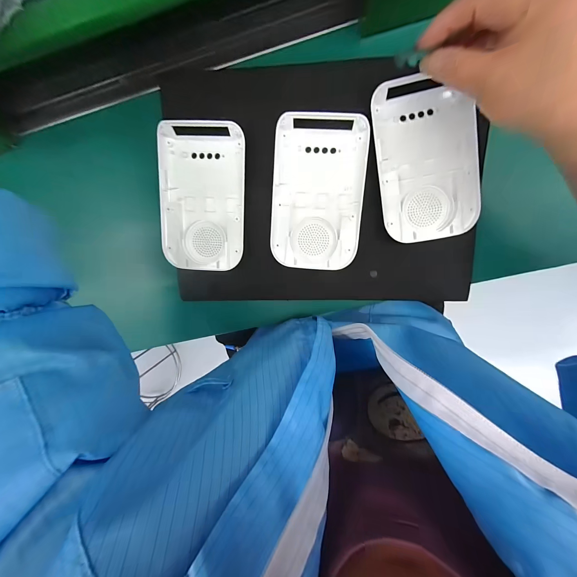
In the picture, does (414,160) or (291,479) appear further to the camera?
(414,160)

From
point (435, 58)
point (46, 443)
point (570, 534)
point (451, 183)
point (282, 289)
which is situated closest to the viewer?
point (570, 534)

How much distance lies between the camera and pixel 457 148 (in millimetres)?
254

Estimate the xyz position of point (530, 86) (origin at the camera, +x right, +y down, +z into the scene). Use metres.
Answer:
(0.151, -0.126, 0.153)

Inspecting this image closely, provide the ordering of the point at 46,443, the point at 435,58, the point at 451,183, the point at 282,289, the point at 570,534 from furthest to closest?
the point at 282,289 > the point at 451,183 > the point at 435,58 > the point at 46,443 > the point at 570,534

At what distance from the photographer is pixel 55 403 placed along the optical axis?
0.14m

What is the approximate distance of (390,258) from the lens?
0.34 meters

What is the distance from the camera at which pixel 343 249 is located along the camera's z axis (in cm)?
27.6

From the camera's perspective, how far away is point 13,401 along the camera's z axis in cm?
13.1

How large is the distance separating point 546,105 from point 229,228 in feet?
0.88

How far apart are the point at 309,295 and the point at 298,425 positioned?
22.9cm

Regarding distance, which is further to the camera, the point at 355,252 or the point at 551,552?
the point at 355,252

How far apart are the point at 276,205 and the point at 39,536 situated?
0.28 metres

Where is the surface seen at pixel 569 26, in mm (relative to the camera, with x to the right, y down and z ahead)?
(153, -143, 134)

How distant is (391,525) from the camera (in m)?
0.14

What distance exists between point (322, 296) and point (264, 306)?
8.8 cm

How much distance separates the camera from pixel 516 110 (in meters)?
0.17

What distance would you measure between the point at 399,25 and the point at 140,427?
41.2 centimetres

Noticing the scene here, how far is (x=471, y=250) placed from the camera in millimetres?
277

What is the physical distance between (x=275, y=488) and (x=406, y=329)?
20.1 centimetres

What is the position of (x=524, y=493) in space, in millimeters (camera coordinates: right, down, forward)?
(98, 86, 103)

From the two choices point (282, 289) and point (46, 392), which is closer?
point (46, 392)

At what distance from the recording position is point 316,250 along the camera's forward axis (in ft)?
0.96
